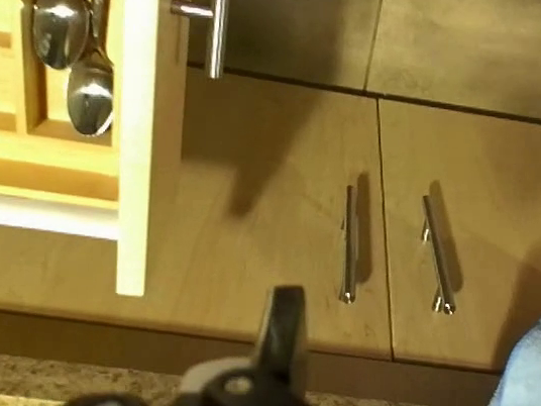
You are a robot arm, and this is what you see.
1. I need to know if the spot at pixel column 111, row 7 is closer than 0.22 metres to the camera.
No.
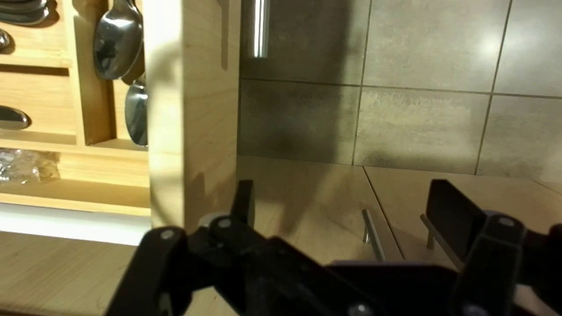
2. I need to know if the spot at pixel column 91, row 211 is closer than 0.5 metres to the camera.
Yes.
